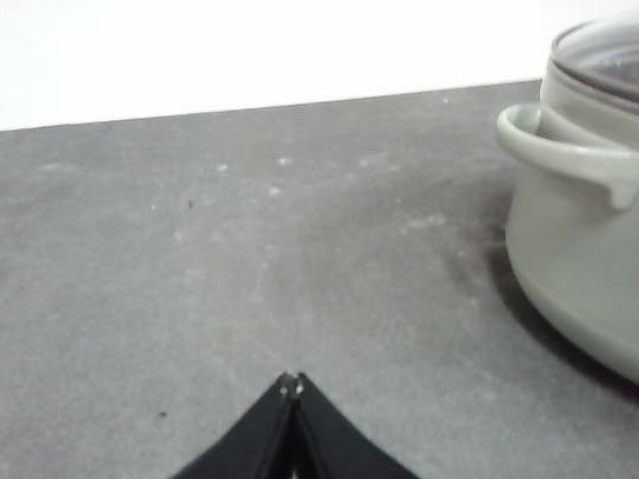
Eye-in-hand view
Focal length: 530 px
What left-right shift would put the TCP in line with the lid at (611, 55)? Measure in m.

0.188 m to the right

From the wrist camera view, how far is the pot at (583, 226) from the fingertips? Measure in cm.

18.1 cm

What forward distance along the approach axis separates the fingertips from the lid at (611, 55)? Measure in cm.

22.8 cm

